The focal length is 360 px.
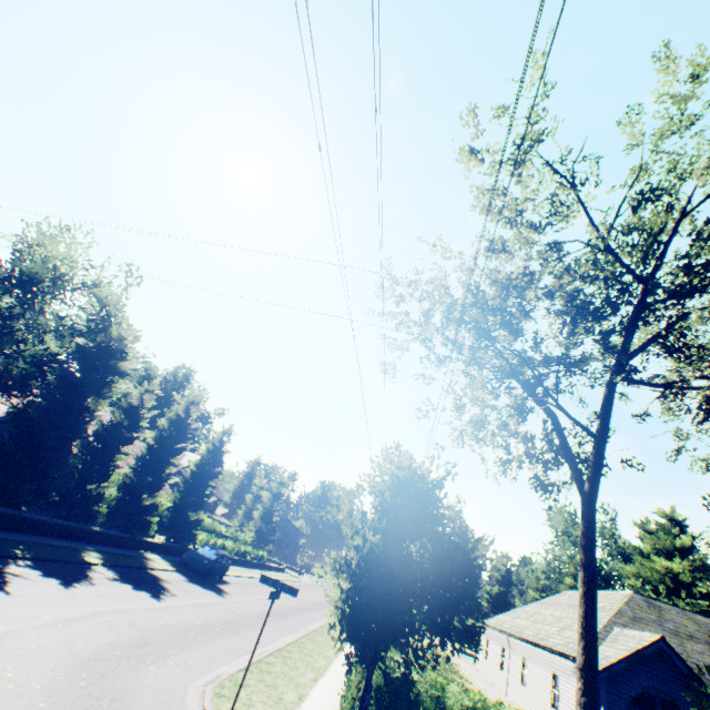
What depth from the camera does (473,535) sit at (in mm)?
76000

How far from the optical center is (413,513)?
8.28 metres

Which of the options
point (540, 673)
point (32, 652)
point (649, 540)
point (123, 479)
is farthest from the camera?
point (649, 540)

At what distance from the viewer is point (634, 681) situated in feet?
49.3

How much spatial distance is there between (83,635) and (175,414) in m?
18.5

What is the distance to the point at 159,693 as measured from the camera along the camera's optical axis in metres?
7.26

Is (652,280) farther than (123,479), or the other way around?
(123,479)

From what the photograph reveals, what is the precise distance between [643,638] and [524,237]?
18.5m

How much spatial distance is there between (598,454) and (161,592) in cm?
1878

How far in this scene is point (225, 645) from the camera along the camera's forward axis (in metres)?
11.9

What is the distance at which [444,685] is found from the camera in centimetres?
938

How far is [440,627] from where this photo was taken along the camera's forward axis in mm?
7203

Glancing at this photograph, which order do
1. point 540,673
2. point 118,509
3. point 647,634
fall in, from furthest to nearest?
1. point 118,509
2. point 540,673
3. point 647,634

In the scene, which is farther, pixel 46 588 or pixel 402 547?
pixel 46 588

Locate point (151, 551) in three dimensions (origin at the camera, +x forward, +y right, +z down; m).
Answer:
(24.09, -13.82, 13.36)

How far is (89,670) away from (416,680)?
24.7 feet

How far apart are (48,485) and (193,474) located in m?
13.8

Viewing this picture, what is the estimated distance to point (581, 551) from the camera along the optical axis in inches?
499

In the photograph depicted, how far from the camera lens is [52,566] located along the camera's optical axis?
12992 mm

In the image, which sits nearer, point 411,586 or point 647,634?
point 411,586

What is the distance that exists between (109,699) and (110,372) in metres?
16.4

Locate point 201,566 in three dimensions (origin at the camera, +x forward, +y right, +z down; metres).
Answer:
(22.41, -9.70, 13.34)

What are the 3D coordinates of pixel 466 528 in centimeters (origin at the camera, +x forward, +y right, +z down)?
(7300, 2293, 3570)
